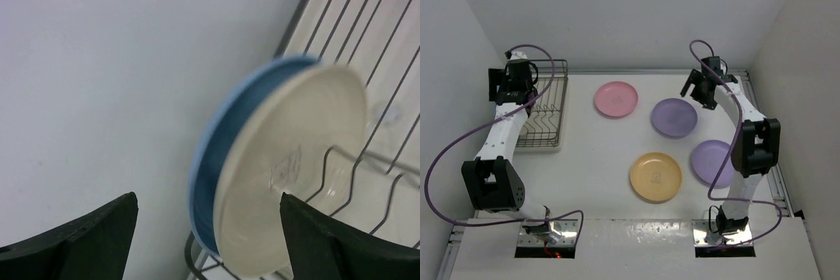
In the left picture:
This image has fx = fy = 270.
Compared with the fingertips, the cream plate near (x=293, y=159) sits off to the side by 0.074 m right.
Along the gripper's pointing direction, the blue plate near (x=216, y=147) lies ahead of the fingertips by 0.051 m.
